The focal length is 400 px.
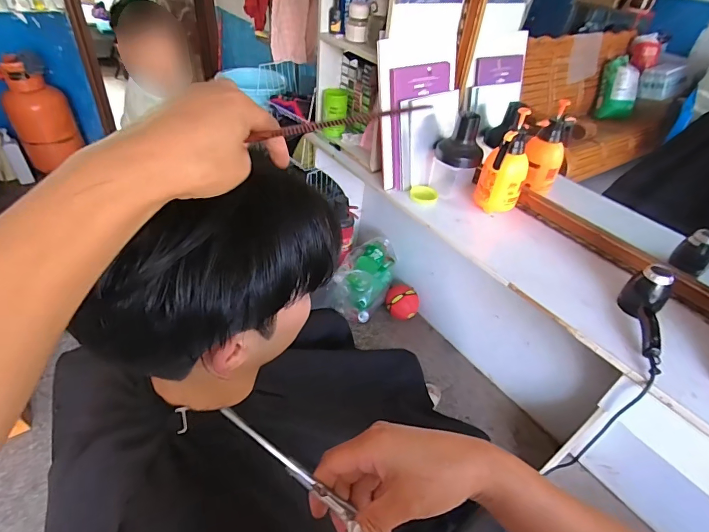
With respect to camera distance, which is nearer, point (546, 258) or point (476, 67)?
point (546, 258)

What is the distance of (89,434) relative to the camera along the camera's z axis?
0.448 meters

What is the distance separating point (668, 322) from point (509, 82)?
972 mm

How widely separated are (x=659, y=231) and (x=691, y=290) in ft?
1.406

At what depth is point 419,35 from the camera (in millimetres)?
1195

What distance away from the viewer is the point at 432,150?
1347mm

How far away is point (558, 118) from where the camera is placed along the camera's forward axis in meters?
1.206

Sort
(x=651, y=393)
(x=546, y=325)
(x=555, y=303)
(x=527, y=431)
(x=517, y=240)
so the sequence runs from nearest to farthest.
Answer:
(x=651, y=393), (x=555, y=303), (x=517, y=240), (x=546, y=325), (x=527, y=431)

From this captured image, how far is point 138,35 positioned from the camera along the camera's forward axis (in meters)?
1.149

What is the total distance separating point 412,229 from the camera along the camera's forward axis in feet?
6.000

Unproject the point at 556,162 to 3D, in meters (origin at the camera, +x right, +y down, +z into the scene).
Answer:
(0.636, -0.327, 1.266)

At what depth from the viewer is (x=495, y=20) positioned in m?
1.384

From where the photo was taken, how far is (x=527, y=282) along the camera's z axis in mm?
1131

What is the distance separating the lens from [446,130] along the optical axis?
52.93 inches

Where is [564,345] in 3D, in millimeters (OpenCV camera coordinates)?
(678, 256, 1299)

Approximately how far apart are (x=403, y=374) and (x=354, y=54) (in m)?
1.072

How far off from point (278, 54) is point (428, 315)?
53.98 inches

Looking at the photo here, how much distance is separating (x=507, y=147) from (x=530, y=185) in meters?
0.265

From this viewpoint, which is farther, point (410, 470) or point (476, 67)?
point (476, 67)

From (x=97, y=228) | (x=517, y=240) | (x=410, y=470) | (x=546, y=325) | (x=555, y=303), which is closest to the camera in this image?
(x=97, y=228)

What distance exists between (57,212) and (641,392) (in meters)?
1.025

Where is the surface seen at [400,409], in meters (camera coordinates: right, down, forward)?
(0.116, 0.362, 1.014)

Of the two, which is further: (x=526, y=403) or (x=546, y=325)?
(x=526, y=403)
